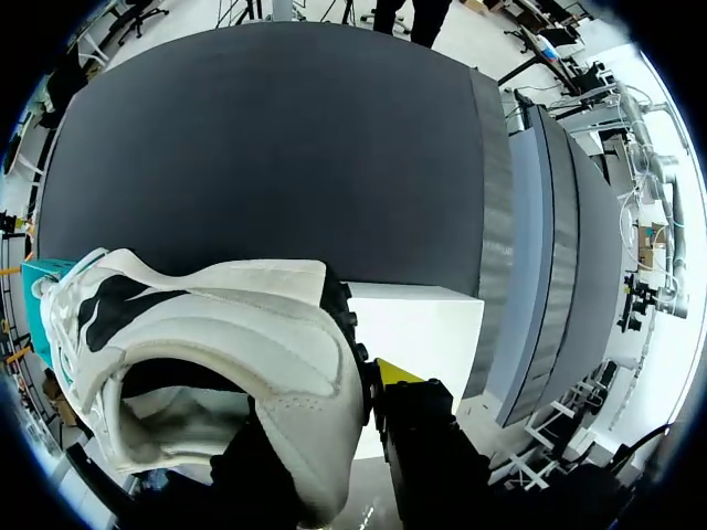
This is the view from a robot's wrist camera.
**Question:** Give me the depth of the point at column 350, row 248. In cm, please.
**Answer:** It's roughly 41.9 centimetres from the lens.

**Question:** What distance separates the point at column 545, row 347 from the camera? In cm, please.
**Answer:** Looks like 60.0 centimetres.

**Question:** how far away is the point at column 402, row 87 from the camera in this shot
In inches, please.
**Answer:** That's 16.0 inches.

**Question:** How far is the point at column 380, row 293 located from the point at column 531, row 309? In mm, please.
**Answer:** roughly 671 millimetres

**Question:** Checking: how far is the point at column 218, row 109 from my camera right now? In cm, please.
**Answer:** Approximately 33.6 centimetres.

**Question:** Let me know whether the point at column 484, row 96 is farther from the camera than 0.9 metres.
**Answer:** No.

